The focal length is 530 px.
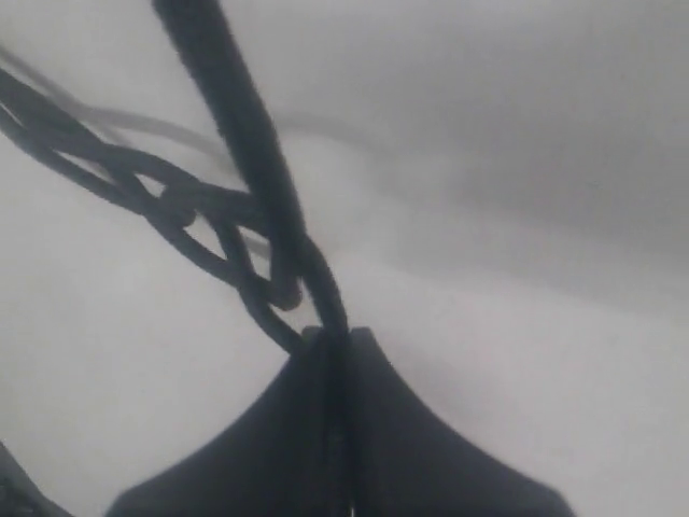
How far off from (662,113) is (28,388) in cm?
53.6

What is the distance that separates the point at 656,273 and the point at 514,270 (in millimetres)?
33

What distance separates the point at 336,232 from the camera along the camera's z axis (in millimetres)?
163

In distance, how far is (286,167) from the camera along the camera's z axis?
15.6 cm

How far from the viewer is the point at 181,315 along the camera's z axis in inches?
9.55

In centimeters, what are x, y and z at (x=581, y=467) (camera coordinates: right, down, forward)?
(7.8, 7.6, 17.5)

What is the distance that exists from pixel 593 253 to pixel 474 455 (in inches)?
3.05

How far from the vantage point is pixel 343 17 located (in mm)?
119

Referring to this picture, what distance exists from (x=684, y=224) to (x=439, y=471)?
84 mm

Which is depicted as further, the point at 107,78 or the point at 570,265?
the point at 107,78

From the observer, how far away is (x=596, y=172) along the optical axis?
11.4 centimetres

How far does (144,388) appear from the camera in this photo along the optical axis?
31.9cm

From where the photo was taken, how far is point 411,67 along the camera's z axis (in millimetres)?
120

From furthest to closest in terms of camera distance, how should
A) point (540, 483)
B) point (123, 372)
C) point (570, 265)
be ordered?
point (123, 372)
point (540, 483)
point (570, 265)

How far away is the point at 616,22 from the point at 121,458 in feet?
1.549

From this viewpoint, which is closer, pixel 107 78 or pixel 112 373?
pixel 107 78

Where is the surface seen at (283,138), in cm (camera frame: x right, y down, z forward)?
(-1.7, -2.7, 15.0)

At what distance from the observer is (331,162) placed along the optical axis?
0.147 metres

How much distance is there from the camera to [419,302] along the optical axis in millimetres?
168

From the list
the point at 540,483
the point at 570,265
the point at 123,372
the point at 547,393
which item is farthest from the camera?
the point at 123,372

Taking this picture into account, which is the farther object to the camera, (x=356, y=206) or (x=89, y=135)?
(x=89, y=135)

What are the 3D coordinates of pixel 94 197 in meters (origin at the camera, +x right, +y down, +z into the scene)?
(-0.103, -0.015, 0.221)

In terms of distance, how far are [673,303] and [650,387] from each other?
0.100 feet
